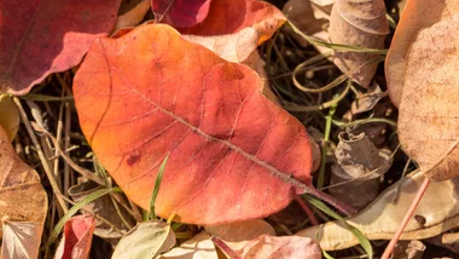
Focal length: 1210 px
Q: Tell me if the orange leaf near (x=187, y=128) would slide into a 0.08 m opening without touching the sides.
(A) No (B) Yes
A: (B)
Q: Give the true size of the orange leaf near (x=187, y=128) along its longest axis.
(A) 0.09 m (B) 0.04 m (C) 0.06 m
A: (C)
